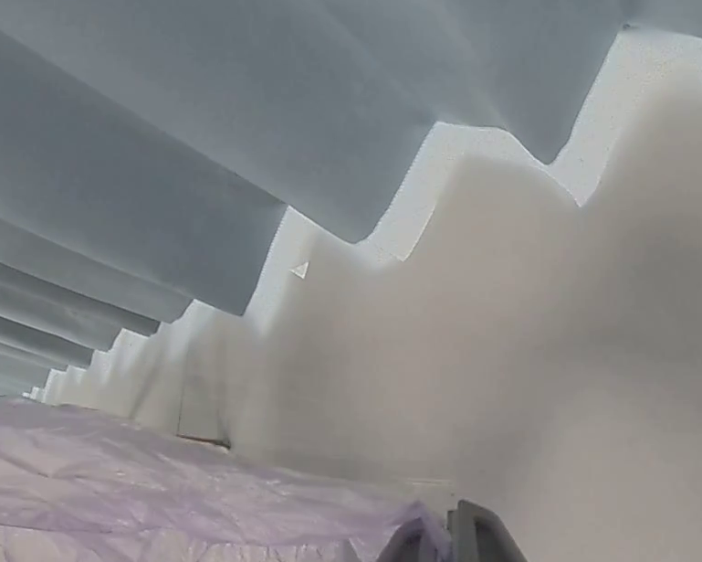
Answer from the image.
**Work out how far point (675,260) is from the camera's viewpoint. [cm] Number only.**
24.4

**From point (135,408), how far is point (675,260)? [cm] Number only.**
78.3

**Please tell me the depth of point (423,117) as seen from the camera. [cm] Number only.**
41.3

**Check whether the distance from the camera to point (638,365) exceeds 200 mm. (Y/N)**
Y.

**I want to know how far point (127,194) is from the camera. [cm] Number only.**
44.2

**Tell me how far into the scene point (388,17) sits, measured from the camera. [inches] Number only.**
11.2

